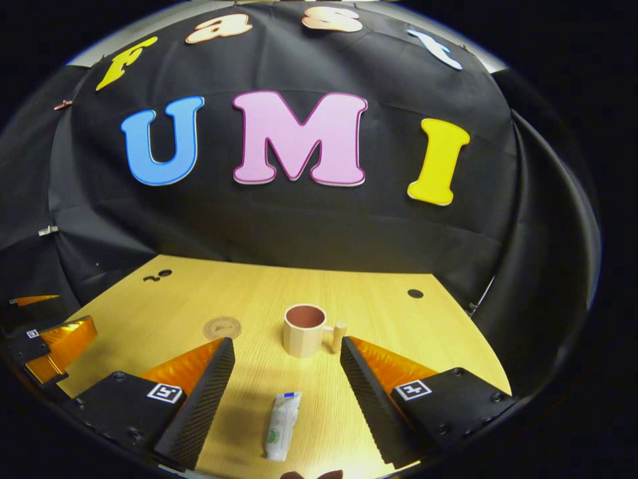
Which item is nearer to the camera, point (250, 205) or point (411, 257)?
point (250, 205)

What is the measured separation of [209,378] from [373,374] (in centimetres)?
8.7

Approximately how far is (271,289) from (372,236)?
0.353m

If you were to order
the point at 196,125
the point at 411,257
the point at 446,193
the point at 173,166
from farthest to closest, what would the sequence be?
the point at 411,257 > the point at 446,193 > the point at 173,166 > the point at 196,125

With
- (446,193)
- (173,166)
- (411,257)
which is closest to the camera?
(173,166)

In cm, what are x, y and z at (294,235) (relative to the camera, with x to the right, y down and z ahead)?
(-7.6, -1.3, 65.2)

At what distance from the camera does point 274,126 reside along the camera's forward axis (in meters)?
0.472

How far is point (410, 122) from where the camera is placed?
0.476 meters

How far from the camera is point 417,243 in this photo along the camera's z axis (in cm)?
66.5

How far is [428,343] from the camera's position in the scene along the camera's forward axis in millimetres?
383

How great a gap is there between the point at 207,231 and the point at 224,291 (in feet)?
0.793

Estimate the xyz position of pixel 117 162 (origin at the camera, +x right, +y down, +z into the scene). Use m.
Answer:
(-0.688, -0.327, 0.452)

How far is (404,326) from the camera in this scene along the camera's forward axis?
0.446 metres

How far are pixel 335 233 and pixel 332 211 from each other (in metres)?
0.080

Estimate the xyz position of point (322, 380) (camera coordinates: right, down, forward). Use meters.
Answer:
(0.018, 0.272, 0.295)

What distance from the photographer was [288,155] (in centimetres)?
51.8

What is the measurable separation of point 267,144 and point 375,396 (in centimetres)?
58.2

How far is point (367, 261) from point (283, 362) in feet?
1.533

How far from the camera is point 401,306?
0.530 m

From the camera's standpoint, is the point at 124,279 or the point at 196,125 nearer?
the point at 196,125

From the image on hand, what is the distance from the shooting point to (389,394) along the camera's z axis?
0.071 metres

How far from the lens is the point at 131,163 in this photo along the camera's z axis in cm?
46.0

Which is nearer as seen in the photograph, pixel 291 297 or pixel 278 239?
pixel 291 297
